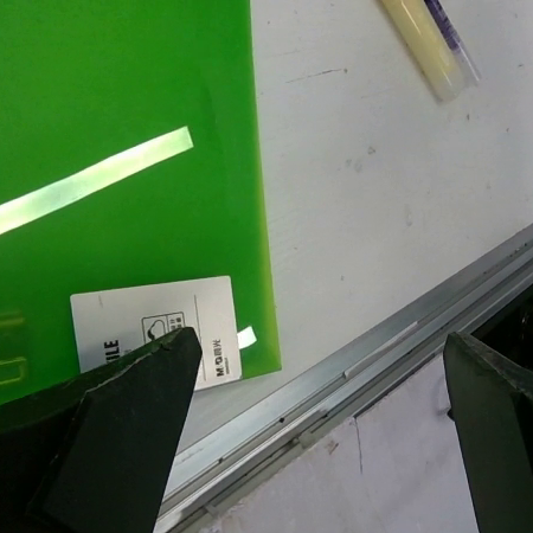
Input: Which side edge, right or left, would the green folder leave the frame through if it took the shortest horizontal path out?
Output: left
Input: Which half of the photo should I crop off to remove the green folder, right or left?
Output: left
